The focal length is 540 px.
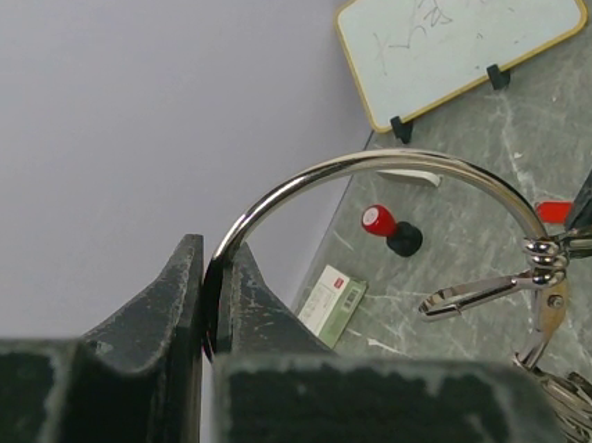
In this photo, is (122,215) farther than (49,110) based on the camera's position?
Yes

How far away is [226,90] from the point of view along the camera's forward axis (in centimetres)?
73.9

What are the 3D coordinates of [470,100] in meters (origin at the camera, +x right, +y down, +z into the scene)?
(0.231, -0.162, 0.737)

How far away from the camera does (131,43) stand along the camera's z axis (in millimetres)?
654

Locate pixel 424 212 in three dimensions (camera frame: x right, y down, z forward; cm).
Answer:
(16.1, -1.2, 70.7)

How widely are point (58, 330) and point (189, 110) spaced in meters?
0.327

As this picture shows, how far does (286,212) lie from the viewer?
821mm

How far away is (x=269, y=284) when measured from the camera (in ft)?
2.674

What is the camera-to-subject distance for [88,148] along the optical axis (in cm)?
64.3

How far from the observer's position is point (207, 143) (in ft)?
2.406

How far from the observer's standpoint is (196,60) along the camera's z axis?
2.320 ft

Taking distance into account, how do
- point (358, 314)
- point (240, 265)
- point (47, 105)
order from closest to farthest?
1. point (240, 265)
2. point (47, 105)
3. point (358, 314)

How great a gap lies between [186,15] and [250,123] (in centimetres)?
17.1

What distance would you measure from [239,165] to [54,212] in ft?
0.847

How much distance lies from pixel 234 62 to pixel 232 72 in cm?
1.4

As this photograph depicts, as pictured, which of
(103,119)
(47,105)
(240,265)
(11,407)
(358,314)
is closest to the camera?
(11,407)

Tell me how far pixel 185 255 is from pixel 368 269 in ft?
2.021

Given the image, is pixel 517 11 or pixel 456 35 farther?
pixel 456 35

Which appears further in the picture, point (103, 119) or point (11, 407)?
point (103, 119)

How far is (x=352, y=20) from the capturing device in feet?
2.667

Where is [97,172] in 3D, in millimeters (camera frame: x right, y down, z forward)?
(-247, -61, 654)

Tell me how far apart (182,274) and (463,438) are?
88 mm

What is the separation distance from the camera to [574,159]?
586mm
